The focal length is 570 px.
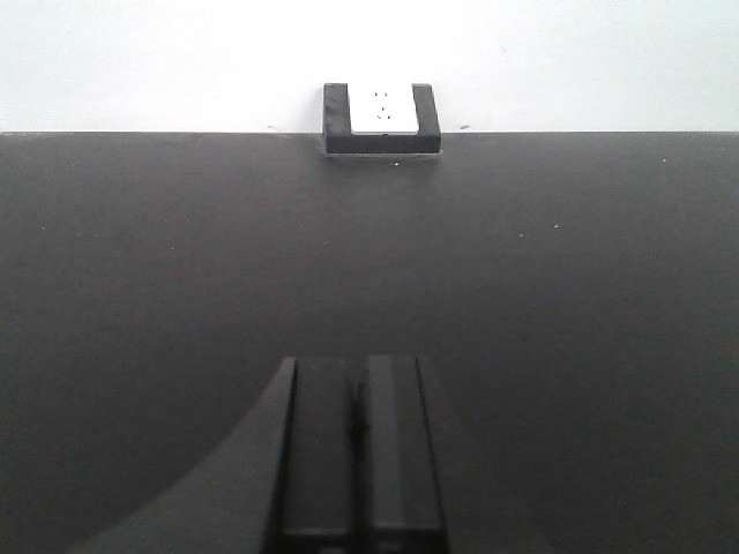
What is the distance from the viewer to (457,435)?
0.094 meters

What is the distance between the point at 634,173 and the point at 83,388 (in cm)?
63.5

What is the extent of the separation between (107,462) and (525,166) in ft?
1.879

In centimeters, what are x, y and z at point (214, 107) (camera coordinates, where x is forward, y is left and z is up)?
(76.3, 19.1, 19.3)

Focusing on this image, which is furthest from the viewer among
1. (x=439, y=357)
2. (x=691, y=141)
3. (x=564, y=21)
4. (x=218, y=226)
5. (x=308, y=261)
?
(x=691, y=141)

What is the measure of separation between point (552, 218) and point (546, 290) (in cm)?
14.3

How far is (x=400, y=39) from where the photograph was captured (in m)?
0.748

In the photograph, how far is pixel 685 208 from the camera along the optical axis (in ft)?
1.996

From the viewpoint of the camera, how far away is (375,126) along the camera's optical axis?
28.28 inches

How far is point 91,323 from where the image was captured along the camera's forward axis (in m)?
0.393

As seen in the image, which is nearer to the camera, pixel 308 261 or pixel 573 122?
pixel 308 261

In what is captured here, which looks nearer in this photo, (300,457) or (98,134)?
(300,457)

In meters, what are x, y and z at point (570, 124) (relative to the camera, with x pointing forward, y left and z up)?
(0.838, -0.312, 0.188)

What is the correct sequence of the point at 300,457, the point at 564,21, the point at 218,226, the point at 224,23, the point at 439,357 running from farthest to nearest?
the point at 564,21 > the point at 224,23 > the point at 218,226 > the point at 439,357 > the point at 300,457

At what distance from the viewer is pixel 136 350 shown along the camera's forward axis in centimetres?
36.9

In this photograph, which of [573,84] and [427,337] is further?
[573,84]

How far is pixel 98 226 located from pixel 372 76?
413mm

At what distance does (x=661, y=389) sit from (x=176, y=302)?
1.082 feet

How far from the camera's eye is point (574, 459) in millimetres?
303

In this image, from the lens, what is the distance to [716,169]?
0.721 m

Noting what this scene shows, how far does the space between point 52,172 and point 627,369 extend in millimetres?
596

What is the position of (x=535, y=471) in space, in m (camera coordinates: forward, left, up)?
(0.295, -0.091, -0.113)

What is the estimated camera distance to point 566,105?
0.823m
